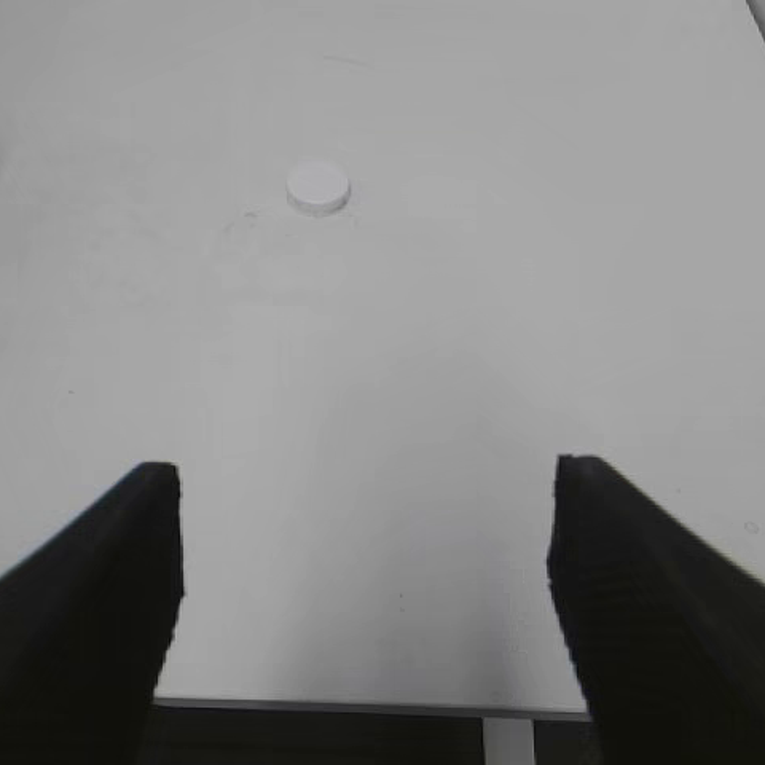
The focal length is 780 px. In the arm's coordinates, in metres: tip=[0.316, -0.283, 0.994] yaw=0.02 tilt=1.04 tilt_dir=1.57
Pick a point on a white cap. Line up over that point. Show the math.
White cap: pixel (316, 184)
Going straight down, the gripper lands at: (340, 754)
Error right in the image ≈ -0.017 m
Error up in the image ≈ 0.302 m
Image right, in the arm's axes = (cos(yaw), sin(yaw)) = (cos(0.02), sin(0.02)) = (1.000, 0.020)
Image up, in the arm's axes = (-sin(yaw), cos(yaw)) = (-0.020, 1.000)
Move = error right × image right + error up × image up = -0.017 × (1.000, 0.020) + 0.302 × (-0.020, 1.000) = (-0.023, 0.302) m
Target = tip + move = (0.316, -0.283) + (-0.023, 0.302) = (0.293, 0.019) m
Distance to move = √((-0.023)² + 0.302²) = 0.303 m
Lined up before moving (within 0.02 m)? 0.303 ≥ 0.02, so no
